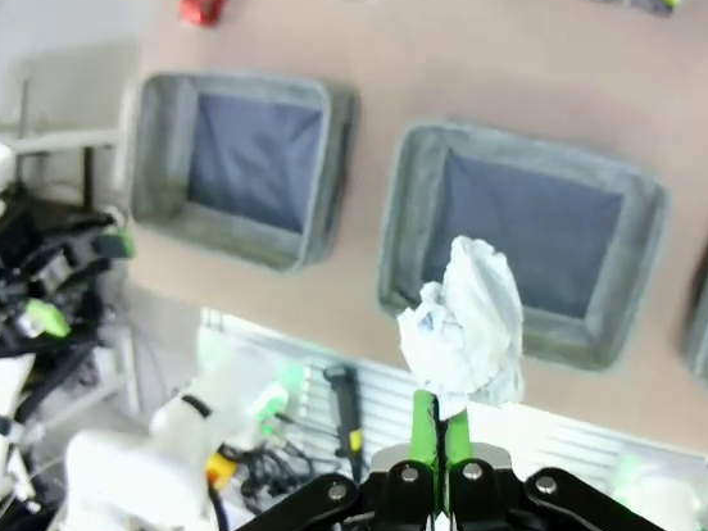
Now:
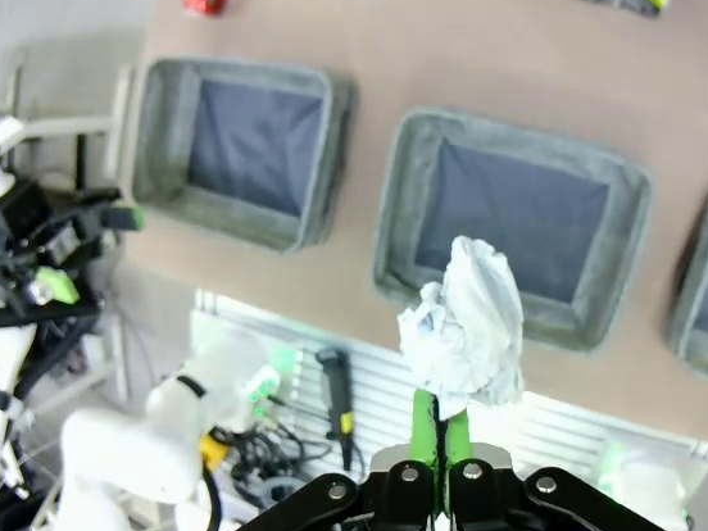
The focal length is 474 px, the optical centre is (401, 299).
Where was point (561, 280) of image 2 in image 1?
[574, 297]
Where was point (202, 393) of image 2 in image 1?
[207, 413]
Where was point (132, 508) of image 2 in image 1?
[144, 520]
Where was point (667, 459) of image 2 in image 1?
[684, 473]
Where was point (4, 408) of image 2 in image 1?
[5, 433]
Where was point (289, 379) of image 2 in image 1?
[297, 395]
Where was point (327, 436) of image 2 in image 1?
[336, 454]
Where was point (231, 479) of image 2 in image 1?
[241, 495]
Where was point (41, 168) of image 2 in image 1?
[49, 181]
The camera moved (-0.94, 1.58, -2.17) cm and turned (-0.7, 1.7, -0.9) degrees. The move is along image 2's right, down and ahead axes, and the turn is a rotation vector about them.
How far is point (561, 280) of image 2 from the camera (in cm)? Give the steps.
Match in image 1: (574, 297)
Lens distortion: too large to triangulate
Depth ≈ 55.9 cm
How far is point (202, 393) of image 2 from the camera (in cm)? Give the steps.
Match in image 1: (207, 413)
Lens distortion: too large to triangulate
Depth ≈ 71.0 cm
